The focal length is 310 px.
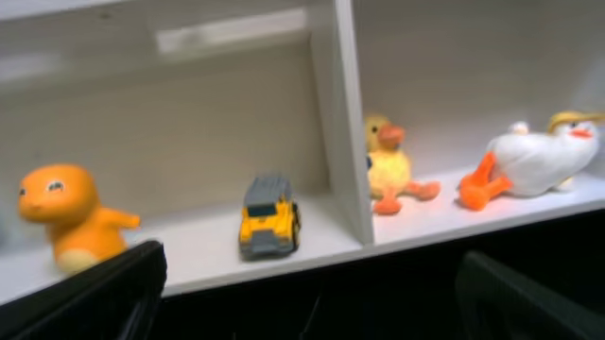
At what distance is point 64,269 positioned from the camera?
31.7 centimetres

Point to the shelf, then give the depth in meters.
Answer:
(189,250), 0.374 meters

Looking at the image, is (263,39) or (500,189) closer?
(500,189)

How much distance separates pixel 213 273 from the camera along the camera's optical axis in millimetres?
323

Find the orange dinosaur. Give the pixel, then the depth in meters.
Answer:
[65, 216], 0.298 meters

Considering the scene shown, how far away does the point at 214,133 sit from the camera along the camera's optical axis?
465 millimetres

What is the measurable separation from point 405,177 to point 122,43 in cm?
41.5

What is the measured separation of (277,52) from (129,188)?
1.019 ft

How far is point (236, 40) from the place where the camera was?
424 millimetres

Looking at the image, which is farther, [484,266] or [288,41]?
[288,41]

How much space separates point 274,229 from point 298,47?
26.6 cm

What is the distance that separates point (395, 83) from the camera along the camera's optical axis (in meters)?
0.423

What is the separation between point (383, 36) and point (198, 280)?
1.222ft

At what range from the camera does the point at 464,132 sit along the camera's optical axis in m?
0.446

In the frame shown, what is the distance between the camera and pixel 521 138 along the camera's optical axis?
0.340 metres

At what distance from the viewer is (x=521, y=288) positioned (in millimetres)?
71

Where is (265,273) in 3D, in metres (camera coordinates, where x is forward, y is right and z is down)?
(0.320, -0.032, 0.107)

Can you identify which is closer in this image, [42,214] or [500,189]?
[42,214]

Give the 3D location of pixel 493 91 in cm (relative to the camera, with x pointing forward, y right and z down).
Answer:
(43.5, 28.4, -11.4)
